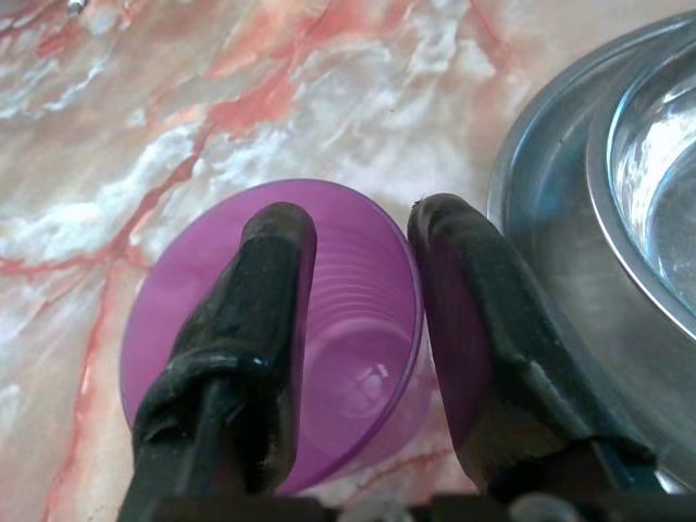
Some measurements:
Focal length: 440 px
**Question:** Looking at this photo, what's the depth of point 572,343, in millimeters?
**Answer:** It's roughly 62 millimeters from the lens.

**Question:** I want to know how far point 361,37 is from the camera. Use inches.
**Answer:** Approximately 11.7 inches.

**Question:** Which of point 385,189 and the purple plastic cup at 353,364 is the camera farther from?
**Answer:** I think point 385,189.

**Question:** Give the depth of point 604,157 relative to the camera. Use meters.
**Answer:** Its depth is about 0.145 meters.

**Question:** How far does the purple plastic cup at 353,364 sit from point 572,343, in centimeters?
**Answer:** Just about 12.1 centimeters.

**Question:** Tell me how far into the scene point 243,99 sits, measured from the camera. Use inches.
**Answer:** It's 11.7 inches away.

